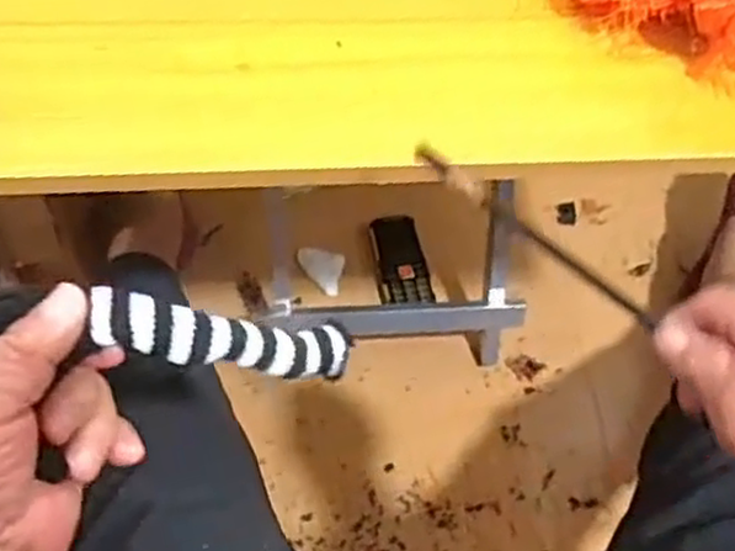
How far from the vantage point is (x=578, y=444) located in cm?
90.7

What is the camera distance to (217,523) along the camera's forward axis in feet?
1.724

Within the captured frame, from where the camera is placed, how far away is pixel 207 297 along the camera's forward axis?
97.8 cm

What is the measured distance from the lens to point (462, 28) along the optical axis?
52.8 cm

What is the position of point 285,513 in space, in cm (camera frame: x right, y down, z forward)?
(-8.2, 23.6, 84.8)

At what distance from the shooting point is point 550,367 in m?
0.948

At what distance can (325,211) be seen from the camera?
1.002 metres

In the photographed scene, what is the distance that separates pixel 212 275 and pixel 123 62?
50.8cm

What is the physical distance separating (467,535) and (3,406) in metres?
0.635

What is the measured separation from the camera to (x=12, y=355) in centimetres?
30.9

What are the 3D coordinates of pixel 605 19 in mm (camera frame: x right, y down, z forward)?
(138, -148, 522)

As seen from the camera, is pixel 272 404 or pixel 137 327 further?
pixel 272 404

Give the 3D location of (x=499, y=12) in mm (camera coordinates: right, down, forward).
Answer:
(80, -158, 544)

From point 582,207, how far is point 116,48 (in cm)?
69.5

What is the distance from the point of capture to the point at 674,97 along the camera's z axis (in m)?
0.522

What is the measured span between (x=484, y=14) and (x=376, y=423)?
0.487 metres

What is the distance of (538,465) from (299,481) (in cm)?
24.8

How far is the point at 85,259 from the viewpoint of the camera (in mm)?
853

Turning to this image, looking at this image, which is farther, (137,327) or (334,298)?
(334,298)

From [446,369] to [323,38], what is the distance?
0.501 m
